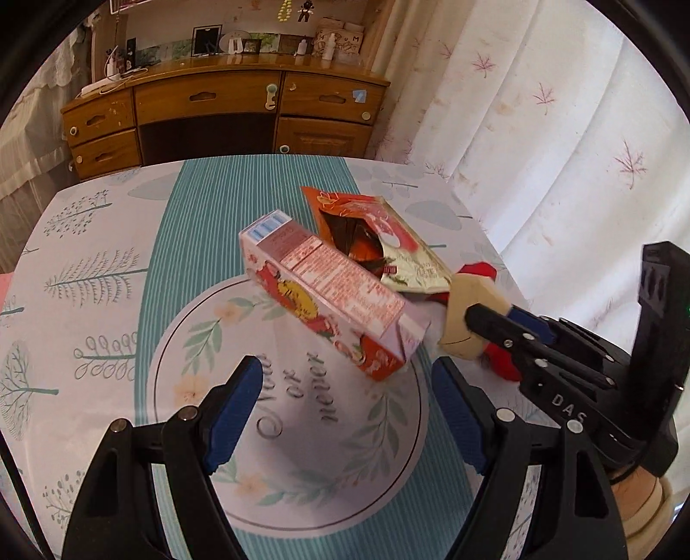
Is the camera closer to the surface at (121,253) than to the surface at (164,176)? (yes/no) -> yes
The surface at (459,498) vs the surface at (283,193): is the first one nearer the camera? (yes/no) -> yes
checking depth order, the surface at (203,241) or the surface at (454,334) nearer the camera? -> the surface at (454,334)
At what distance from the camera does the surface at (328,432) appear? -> 158 mm
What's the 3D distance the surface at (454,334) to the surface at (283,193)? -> 229 mm
